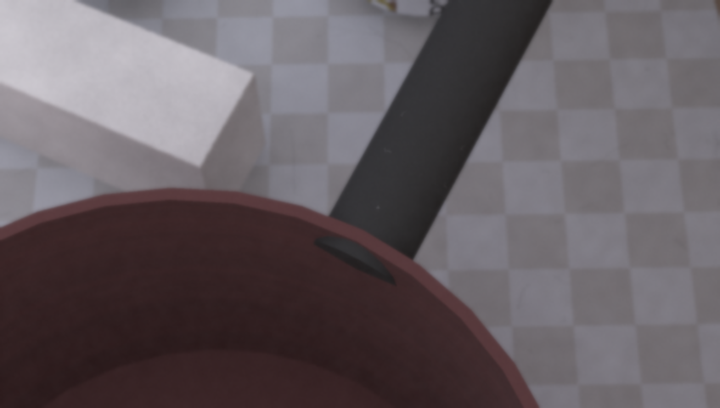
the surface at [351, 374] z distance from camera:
38.5 centimetres
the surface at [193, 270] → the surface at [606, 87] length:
15.3 centimetres
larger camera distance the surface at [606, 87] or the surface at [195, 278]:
The surface at [606, 87]
